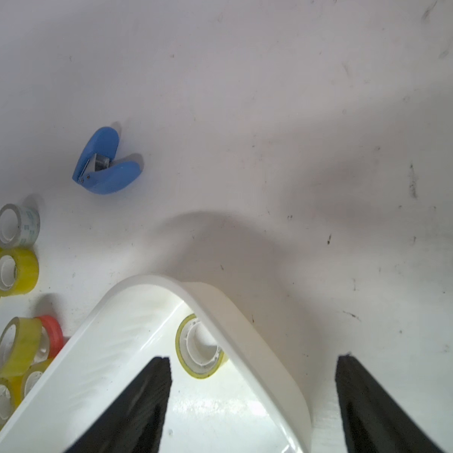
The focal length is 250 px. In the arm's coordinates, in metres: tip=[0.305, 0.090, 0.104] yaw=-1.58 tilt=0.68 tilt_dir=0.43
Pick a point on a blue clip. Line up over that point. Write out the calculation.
Blue clip: pixel (100, 176)
Going straight down, the gripper lands at: (294, 317)
Error right in the image ≈ -0.171 m
Error up in the image ≈ 0.108 m
Image right, in the arm's axes = (cos(yaw), sin(yaw)) = (cos(-1.58), sin(-1.58)) = (-0.009, -1.000)
Image up, in the arm's axes = (-sin(yaw), cos(yaw)) = (1.000, -0.009)
Move = error right × image right + error up × image up = -0.171 × (-0.009, -1.000) + 0.108 × (1.000, -0.009) = (0.110, 0.170) m
Target = tip + move = (0.305, 0.090) + (0.110, 0.170) = (0.415, 0.260) m
Distance to move = √(0.110² + 0.170²) = 0.202 m
Lined up before moving (within 0.02 m)? 0.202 ≥ 0.02, so no
